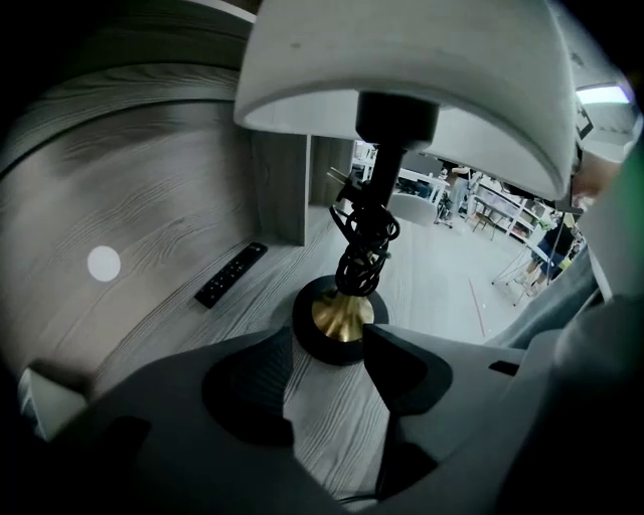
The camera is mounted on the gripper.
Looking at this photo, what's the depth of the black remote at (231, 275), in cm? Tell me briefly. Depth: 25.9 cm.
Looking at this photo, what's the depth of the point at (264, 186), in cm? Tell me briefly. Depth: 29.8 cm.
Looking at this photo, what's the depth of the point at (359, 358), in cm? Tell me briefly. Depth: 16.8 cm.
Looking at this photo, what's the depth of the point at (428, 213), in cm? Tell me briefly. Depth: 57.3 cm.
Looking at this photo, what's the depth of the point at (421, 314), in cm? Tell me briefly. Depth: 23.1 cm.
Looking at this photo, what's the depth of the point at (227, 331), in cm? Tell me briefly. Depth: 19.0 cm.
